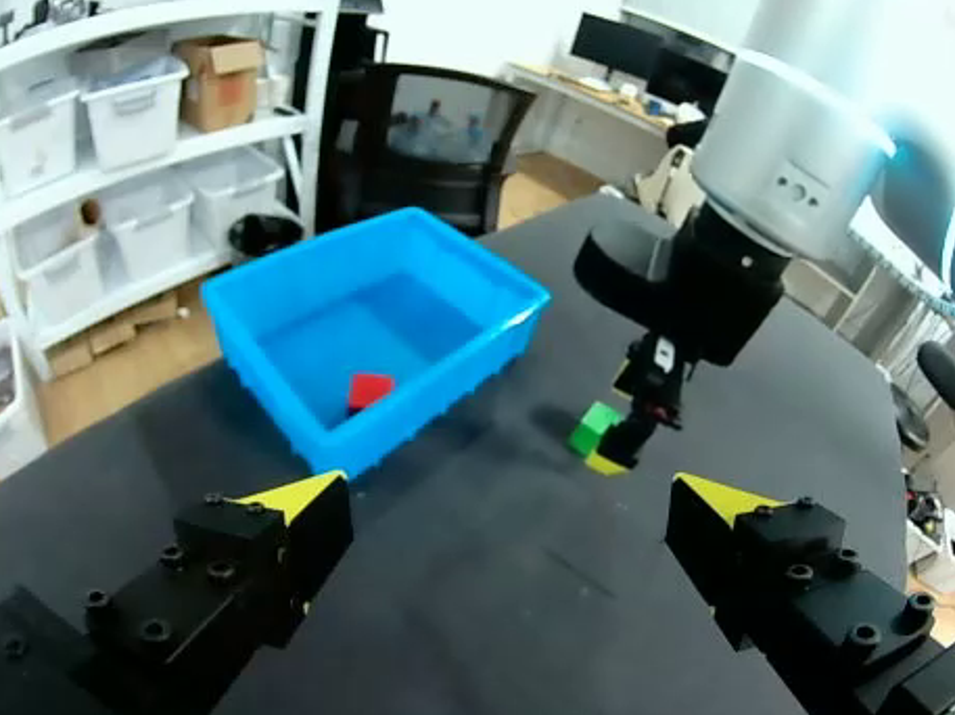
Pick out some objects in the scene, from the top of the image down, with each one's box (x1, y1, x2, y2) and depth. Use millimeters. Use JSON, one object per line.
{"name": "black computer monitor", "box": [570, 15, 662, 79], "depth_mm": 2690}
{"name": "brown cardboard box", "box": [176, 36, 263, 132], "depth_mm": 909}
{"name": "black computer monitor", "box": [648, 48, 727, 115], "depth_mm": 2563}
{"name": "black mesh chair", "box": [339, 63, 535, 236], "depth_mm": 1123}
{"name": "white desk", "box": [506, 63, 673, 186], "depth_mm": 3012}
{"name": "white plastic storage box", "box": [182, 148, 284, 247], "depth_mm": 1140}
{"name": "white plastic storage box", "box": [100, 169, 194, 280], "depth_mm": 929}
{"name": "blue plastic bin", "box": [203, 209, 550, 479], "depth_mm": 422}
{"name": "red cube", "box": [347, 372, 395, 414], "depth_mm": 289}

